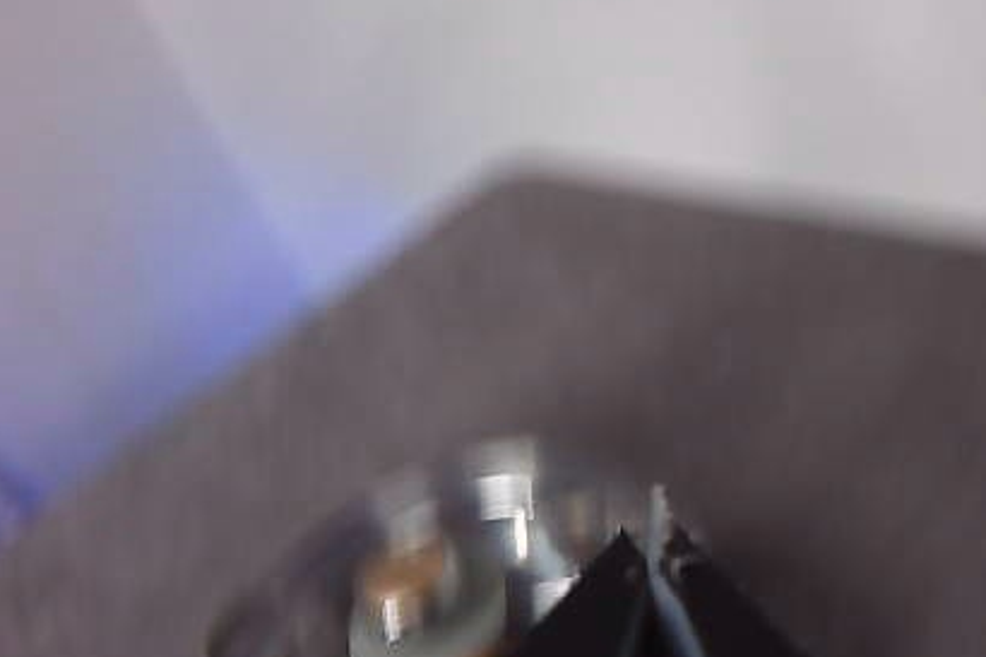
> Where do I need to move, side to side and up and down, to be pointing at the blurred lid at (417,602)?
Left 9.9 centimeters / down 19.4 centimeters.
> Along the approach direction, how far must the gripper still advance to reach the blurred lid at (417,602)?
Roughly 27.0 centimeters.
